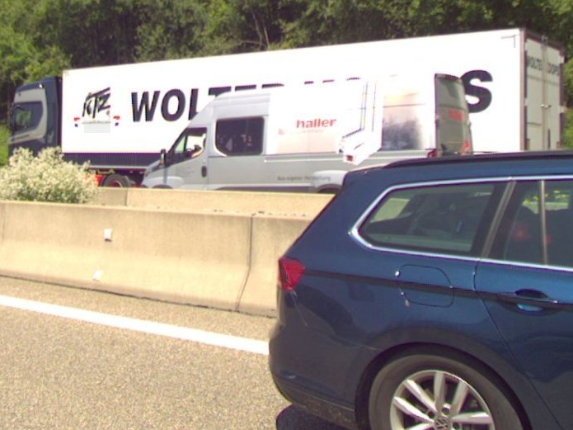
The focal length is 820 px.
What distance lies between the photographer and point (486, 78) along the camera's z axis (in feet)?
46.7

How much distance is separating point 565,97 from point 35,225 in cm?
995

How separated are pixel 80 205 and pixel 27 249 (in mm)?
1366

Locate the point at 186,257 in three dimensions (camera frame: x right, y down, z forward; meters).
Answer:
(-0.96, 0.38, 7.77)

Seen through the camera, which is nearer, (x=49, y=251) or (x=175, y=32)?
(x=49, y=251)

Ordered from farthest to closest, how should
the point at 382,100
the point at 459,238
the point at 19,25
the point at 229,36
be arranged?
the point at 19,25, the point at 229,36, the point at 382,100, the point at 459,238

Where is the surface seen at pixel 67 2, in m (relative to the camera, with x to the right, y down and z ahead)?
(-13.20, -12.40, 47.54)

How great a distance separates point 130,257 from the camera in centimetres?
815

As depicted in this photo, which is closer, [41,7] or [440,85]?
[440,85]

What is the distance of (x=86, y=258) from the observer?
842 centimetres

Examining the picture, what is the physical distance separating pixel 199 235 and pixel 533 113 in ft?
25.8

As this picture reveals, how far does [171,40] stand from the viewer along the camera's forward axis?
148 feet

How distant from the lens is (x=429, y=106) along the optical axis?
48.1 feet

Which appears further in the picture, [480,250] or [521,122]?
[521,122]

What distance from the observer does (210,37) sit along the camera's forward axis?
1803 inches

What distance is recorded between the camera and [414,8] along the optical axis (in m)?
35.9

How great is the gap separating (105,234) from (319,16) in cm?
3176

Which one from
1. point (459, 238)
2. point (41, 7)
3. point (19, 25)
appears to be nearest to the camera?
point (459, 238)

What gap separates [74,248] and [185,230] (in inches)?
59.7

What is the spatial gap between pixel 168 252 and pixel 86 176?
9.63ft

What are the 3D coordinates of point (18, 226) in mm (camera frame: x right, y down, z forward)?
(-3039, 144, 9051)

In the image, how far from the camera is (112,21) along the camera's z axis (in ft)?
159

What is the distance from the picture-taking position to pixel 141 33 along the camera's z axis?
45.4 m
